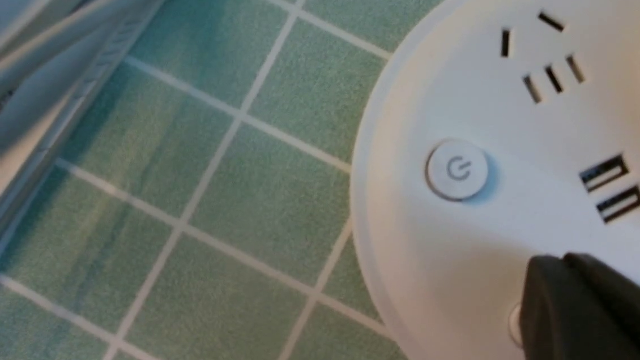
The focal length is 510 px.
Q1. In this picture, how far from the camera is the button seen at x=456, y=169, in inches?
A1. I'd estimate 5.2 in.

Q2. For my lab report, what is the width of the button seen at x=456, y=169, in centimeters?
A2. Probably around 1.6 cm.

